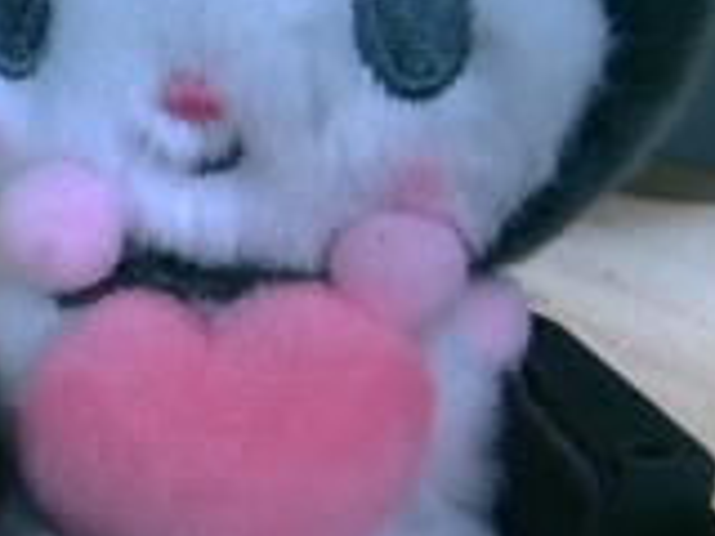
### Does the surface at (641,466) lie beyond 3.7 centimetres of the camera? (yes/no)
yes

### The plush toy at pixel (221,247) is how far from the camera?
6.3 centimetres

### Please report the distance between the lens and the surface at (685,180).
17.1 centimetres

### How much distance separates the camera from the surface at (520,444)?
8.5 centimetres

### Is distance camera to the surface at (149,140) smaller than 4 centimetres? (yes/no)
no

